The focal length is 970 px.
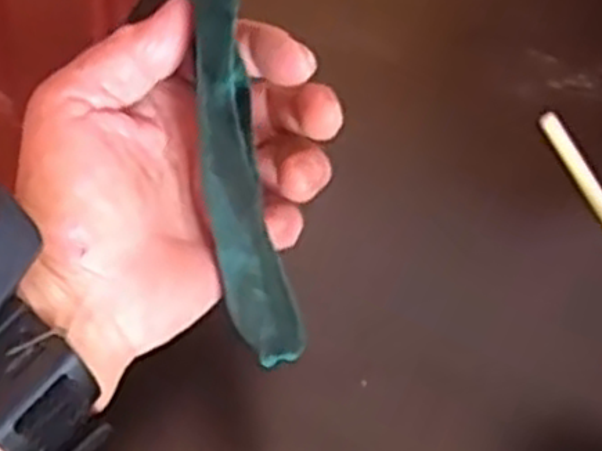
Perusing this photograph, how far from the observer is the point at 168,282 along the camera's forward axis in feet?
1.043

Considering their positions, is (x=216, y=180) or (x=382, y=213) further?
(x=382, y=213)

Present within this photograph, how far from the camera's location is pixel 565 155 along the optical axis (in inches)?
13.54

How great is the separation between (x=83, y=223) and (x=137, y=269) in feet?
0.077

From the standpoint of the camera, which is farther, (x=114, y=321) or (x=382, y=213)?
(x=382, y=213)

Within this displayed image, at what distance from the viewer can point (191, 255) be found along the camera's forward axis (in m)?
0.332

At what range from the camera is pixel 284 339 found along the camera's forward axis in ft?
1.061

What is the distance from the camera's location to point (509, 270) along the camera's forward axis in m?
0.667

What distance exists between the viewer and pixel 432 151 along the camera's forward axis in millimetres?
680

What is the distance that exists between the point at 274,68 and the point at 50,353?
11.9 cm

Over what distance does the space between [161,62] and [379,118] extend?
387mm

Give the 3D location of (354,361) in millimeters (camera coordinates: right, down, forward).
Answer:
(37, 96, 689)

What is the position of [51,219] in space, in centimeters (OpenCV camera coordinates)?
(-7.7, -0.2, 29.8)

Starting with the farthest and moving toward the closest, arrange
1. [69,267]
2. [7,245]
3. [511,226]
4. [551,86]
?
[511,226] > [551,86] > [69,267] > [7,245]

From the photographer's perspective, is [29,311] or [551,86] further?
[551,86]

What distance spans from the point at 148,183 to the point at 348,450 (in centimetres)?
35.6

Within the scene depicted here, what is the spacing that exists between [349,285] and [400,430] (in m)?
0.105

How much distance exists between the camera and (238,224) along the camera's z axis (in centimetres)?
31.6

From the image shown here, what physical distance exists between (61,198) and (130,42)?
0.183 ft

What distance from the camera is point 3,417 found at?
283 millimetres

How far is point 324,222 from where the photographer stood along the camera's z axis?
691 mm

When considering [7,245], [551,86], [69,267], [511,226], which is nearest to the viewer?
[7,245]

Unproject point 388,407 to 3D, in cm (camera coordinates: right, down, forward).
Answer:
(6.0, 12.5, 68.0)
